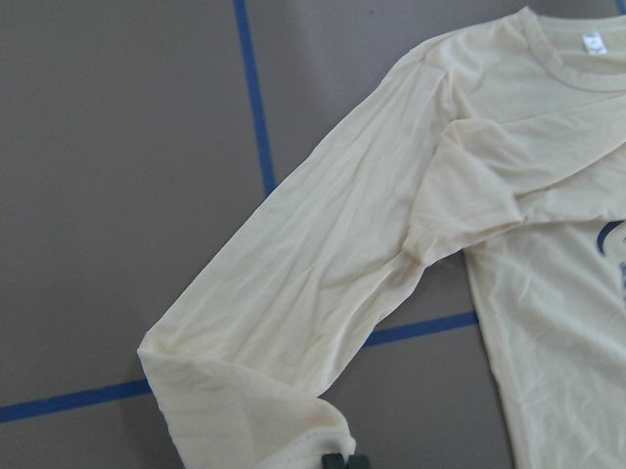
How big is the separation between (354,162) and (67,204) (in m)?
0.220

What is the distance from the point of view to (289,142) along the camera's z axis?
14.64 inches

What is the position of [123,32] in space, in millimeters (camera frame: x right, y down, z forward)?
(-157, -169, 376)

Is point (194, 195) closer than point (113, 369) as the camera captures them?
No

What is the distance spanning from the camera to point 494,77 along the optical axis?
422 millimetres

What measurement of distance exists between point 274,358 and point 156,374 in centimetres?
8.0

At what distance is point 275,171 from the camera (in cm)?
36.3

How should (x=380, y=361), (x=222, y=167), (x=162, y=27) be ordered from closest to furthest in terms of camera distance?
(x=380, y=361)
(x=222, y=167)
(x=162, y=27)

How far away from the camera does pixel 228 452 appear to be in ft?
0.804

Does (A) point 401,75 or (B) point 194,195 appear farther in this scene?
(A) point 401,75

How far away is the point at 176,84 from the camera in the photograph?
370mm

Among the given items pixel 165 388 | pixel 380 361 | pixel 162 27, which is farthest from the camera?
pixel 162 27

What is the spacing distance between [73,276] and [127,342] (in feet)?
0.200

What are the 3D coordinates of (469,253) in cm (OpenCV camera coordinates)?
(12.6, 1.3, 37.0)

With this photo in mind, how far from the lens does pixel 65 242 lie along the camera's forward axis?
1.064ft

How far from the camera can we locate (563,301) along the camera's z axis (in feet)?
1.212

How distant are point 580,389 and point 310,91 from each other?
0.323m

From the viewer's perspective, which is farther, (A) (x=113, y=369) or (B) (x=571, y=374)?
(B) (x=571, y=374)

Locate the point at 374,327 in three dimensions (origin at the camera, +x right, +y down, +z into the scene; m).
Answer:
(0.045, 0.068, 0.340)

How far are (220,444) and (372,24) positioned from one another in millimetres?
366

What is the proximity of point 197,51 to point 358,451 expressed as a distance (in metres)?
0.338

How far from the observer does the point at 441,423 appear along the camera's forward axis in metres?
0.329

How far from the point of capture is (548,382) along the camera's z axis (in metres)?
0.349
